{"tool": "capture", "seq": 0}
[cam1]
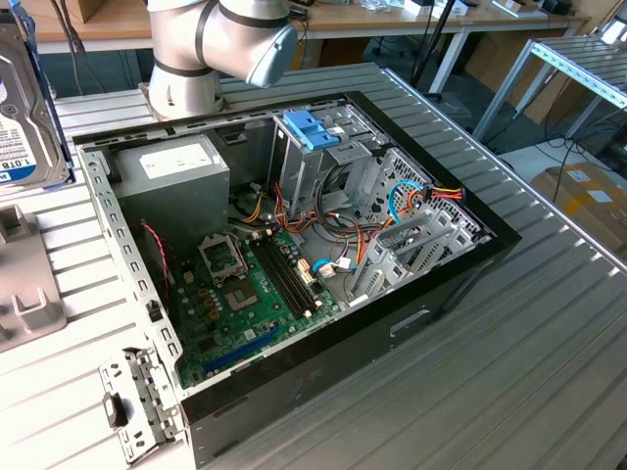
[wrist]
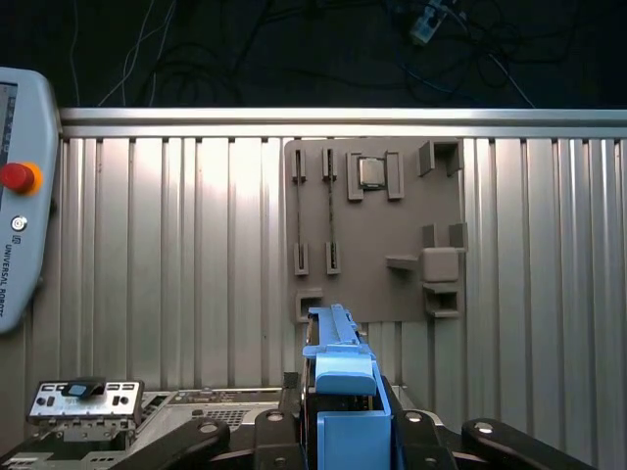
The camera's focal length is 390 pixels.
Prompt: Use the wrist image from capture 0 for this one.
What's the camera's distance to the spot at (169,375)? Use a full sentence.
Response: Along the camera's viewing axis, the spot at (169,375) is 454 millimeters out.

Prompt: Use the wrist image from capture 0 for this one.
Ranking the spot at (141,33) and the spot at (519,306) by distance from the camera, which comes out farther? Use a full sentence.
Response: Of the spot at (141,33) and the spot at (519,306), the more remote from the camera is the spot at (141,33).

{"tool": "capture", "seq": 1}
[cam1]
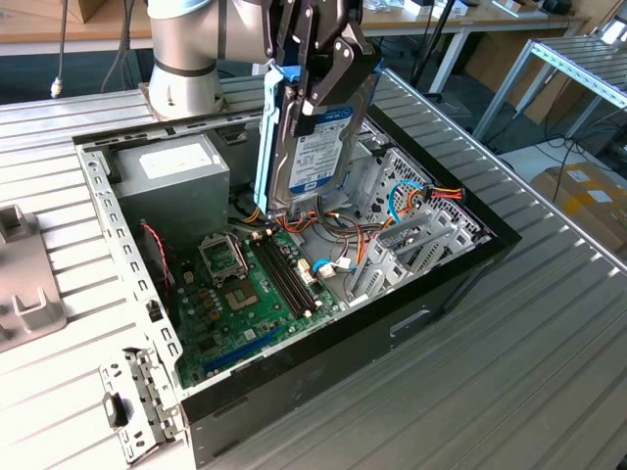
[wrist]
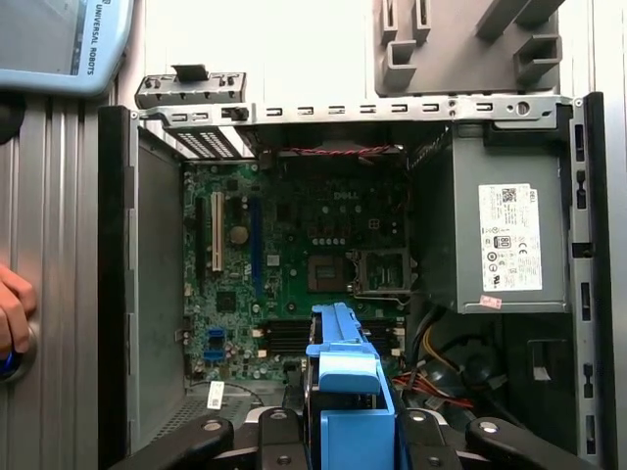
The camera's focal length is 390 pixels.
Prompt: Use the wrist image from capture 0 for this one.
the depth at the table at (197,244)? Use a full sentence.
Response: From where the picture was taken, the table at (197,244) is about 461 millimeters away.

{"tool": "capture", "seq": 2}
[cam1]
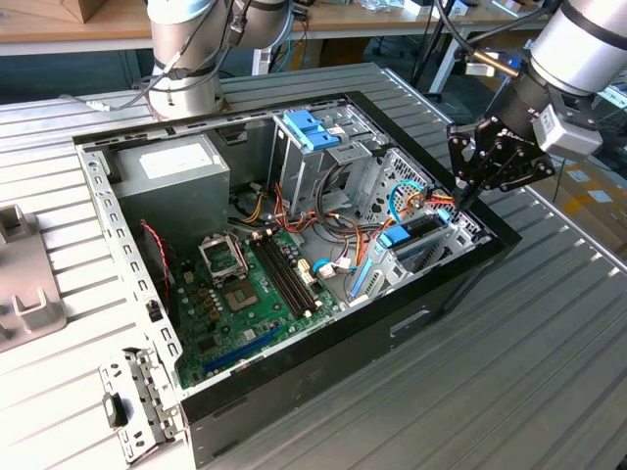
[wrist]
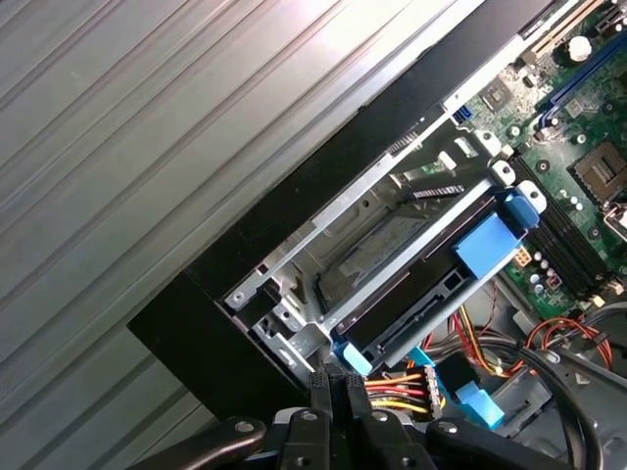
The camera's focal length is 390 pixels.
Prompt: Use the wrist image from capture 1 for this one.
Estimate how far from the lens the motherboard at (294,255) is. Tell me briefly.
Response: The depth of the motherboard at (294,255) is 423 millimeters.

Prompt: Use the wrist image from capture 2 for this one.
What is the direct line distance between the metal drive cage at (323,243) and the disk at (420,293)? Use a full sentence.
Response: The actual distance between the metal drive cage at (323,243) and the disk at (420,293) is close to 153 millimeters.

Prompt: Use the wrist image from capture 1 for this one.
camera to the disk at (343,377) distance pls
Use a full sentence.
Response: From the lens, the disk at (343,377) is about 115 millimeters away.

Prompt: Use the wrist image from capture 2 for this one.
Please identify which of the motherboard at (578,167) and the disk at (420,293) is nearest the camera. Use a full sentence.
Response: In the depth comparison of the motherboard at (578,167) and the disk at (420,293), the closer one is the disk.

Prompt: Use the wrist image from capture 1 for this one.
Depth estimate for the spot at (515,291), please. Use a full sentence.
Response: Along the camera's viewing axis, the spot at (515,291) is 278 millimeters out.

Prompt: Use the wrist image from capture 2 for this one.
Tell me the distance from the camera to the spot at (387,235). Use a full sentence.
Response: Relative to the camera, the spot at (387,235) sits at a depth of 268 millimeters.

